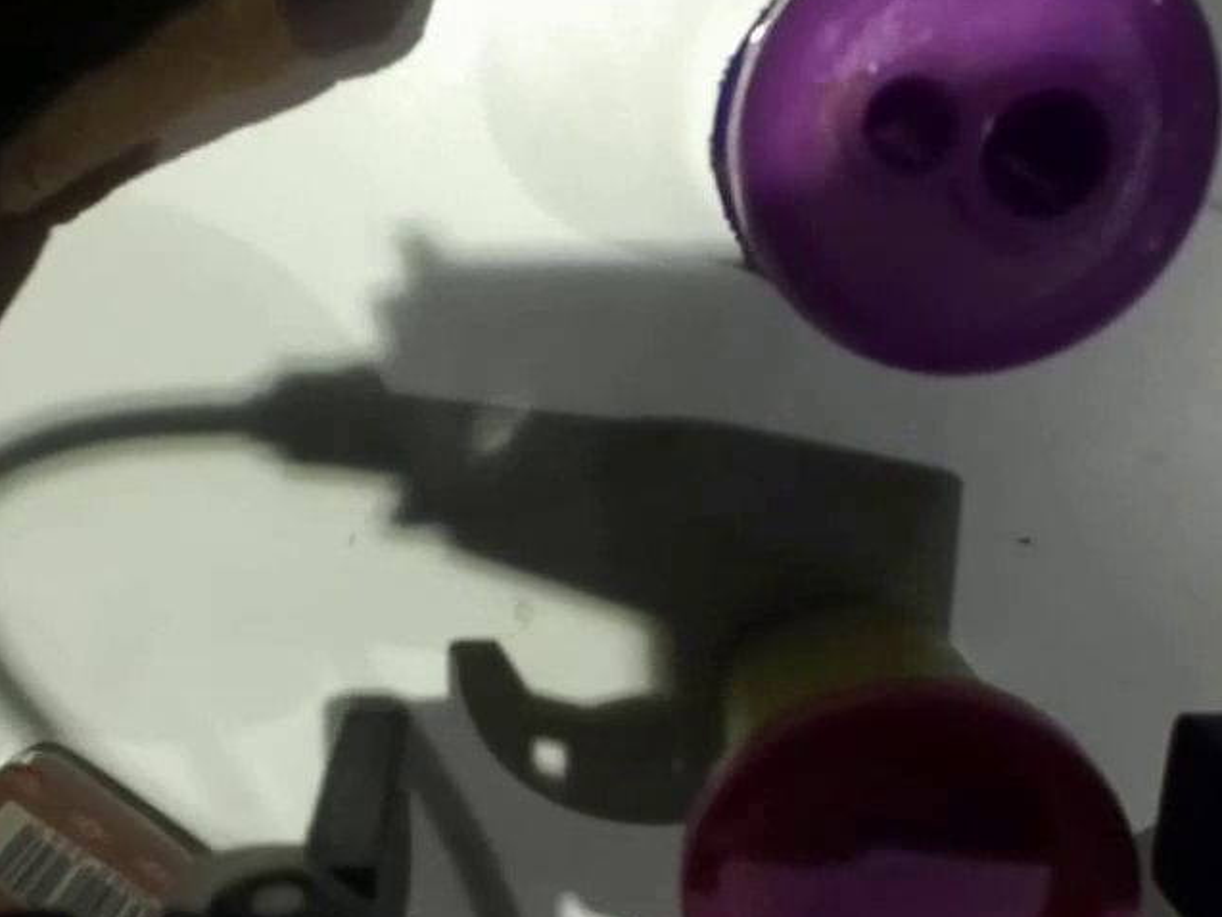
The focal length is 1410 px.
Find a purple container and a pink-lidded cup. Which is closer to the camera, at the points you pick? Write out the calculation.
Purple container: pixel (973, 94), depth ≈ 12.7 cm
Pink-lidded cup: pixel (914, 862), depth ≈ 15.8 cm
Compare the depths: 12.7 < 15.8
Closer to the camera: purple container
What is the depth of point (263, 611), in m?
0.215
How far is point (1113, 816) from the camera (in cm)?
15.3
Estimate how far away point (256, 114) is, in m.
0.193
